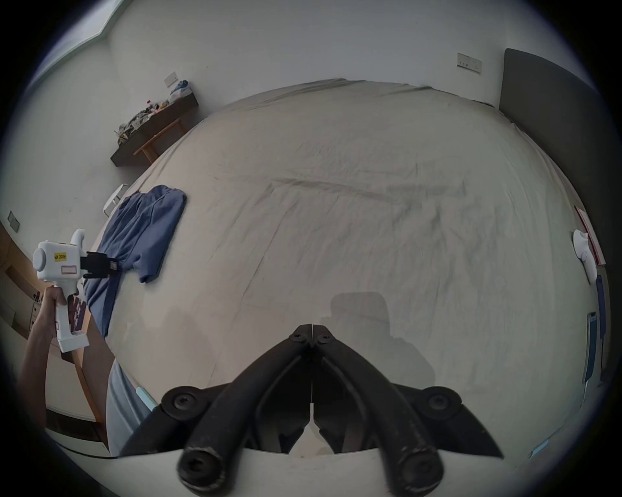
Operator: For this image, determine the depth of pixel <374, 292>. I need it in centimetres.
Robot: Approximately 17.6 cm.
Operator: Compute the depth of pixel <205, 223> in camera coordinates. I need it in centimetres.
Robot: Maybe 28.2 cm.
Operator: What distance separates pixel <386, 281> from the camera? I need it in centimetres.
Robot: I'd say 17.9 cm.
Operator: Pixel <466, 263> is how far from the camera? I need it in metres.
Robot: The camera is 0.167 m from pixel <466, 263>.
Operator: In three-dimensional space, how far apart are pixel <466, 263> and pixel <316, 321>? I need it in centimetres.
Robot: About 18.8 cm.
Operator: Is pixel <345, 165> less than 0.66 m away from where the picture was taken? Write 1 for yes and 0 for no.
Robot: 1
